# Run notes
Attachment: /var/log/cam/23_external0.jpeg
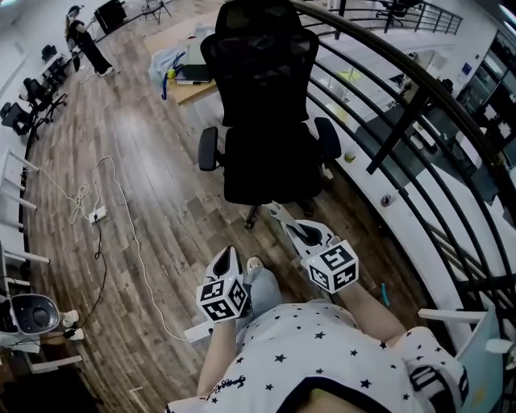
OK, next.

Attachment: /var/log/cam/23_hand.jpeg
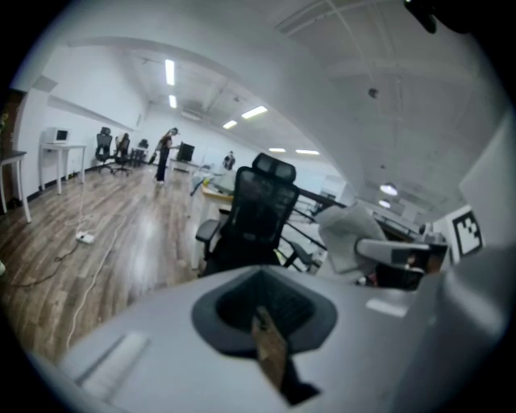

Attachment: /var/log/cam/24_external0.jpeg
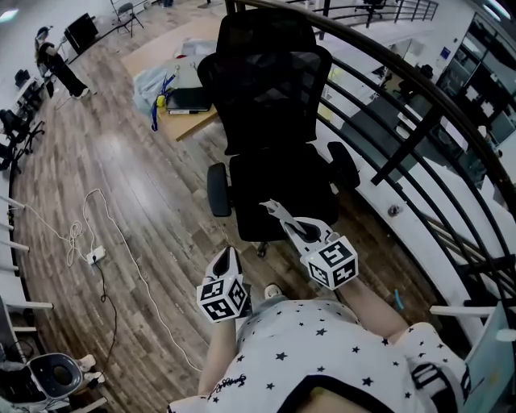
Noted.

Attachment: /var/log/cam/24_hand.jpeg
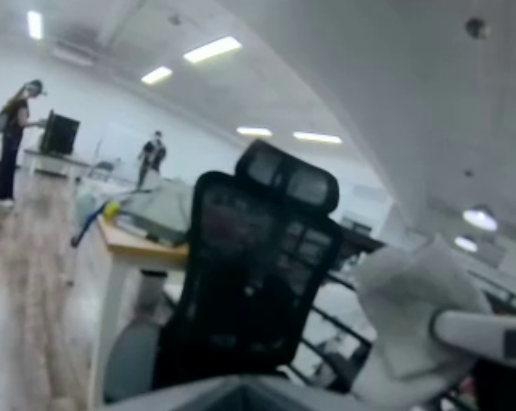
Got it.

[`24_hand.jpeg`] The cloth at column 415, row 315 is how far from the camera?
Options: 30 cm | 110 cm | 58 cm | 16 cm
16 cm
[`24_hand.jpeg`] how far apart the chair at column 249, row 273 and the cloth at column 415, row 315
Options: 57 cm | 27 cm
57 cm
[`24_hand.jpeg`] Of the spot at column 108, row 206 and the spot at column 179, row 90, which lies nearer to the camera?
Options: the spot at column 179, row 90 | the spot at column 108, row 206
the spot at column 108, row 206
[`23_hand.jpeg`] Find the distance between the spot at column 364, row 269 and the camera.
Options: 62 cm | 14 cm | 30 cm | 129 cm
14 cm
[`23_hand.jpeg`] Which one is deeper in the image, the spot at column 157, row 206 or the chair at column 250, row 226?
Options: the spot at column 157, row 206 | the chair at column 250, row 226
the spot at column 157, row 206
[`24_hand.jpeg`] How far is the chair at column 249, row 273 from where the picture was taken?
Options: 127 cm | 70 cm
70 cm
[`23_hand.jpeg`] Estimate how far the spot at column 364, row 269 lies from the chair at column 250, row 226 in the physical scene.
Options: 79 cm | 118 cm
79 cm
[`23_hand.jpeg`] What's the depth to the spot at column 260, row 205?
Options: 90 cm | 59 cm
90 cm
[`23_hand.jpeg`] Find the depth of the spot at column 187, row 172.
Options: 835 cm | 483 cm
483 cm
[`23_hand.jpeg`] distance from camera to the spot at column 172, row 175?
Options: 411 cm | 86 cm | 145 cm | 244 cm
411 cm
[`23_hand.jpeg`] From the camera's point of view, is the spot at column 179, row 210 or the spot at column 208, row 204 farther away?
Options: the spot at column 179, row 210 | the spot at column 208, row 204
the spot at column 179, row 210
